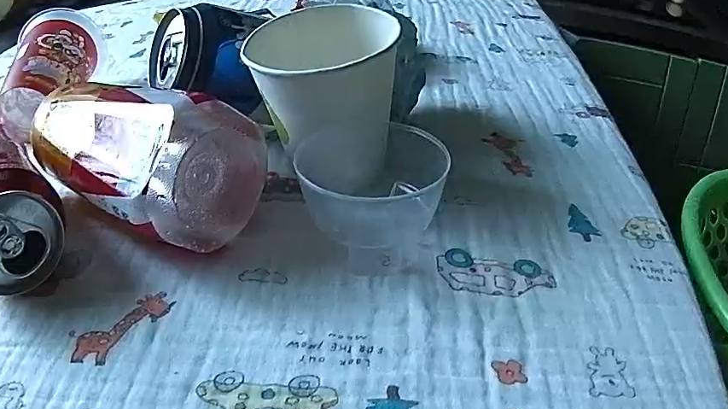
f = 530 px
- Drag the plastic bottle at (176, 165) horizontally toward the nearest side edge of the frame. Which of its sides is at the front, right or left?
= left
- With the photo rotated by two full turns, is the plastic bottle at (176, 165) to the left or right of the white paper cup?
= left
